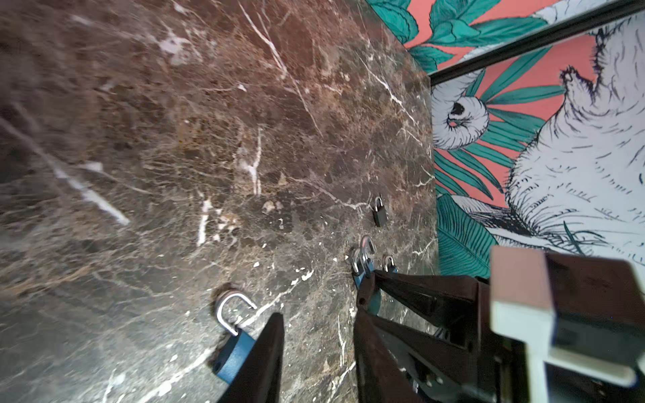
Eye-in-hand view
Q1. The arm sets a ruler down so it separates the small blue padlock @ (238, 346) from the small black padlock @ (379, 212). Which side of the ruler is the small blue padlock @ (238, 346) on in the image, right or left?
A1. Left.

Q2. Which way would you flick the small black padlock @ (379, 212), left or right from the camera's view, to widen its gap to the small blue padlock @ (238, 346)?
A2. Right.

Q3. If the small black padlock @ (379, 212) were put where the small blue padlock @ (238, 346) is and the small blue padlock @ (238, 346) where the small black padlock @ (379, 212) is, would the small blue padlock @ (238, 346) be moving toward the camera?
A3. No.

